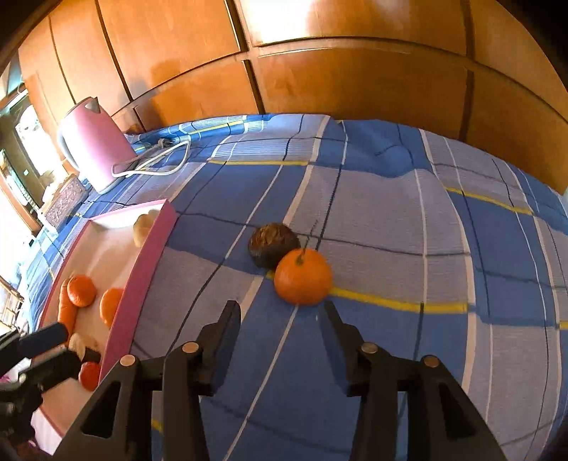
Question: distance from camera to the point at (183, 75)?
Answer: 32.9 centimeters

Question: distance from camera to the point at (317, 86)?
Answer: 29.7 centimeters

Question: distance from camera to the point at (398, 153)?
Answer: 22.2 centimeters

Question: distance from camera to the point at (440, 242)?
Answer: 15.2 centimeters

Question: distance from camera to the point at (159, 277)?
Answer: 19.4 centimeters

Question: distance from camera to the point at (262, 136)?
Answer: 31.8 centimeters

